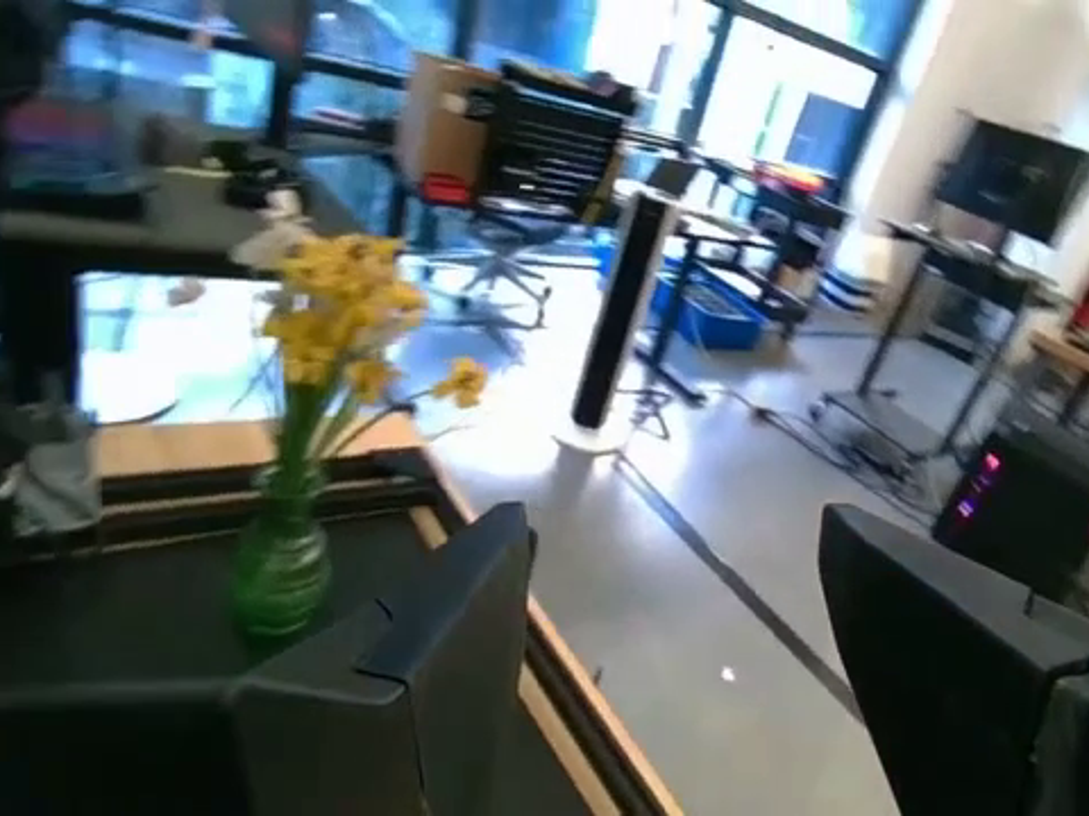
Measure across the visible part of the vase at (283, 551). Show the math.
Physical size ≈ 6.2 cm
Endpoints: (237, 551), (325, 551)
Size in the image = 325 - 237 = 88 px
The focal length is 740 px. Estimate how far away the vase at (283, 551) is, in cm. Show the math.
Depth = focal length · physical size / size in the image = 740 · 6.2 / 88 = 52.1 cm
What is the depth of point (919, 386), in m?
4.25
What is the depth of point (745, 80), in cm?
435.3
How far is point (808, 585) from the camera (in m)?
2.39
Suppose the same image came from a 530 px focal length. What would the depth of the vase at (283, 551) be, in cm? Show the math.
Depth = focal length · physical size / size in the image = 530 · 6.2 / 88 = 37.3 cm
